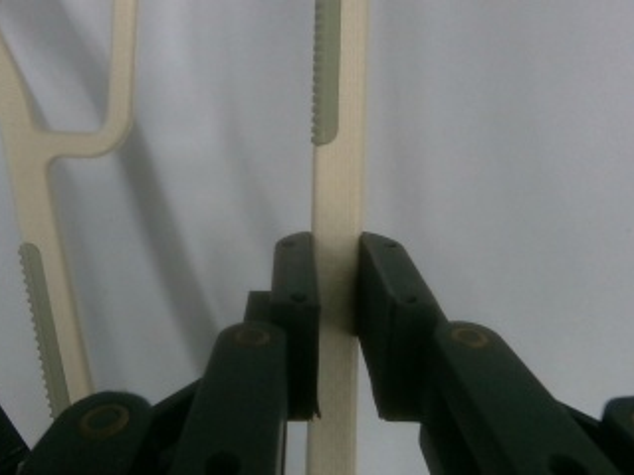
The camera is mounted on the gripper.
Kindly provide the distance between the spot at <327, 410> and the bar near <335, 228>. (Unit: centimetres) ~4.0 centimeters
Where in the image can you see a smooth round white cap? Can't see any smooth round white cap
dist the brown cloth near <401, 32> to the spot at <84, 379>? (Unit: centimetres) Not found
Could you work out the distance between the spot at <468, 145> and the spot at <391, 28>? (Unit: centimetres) ~5.1 centimeters
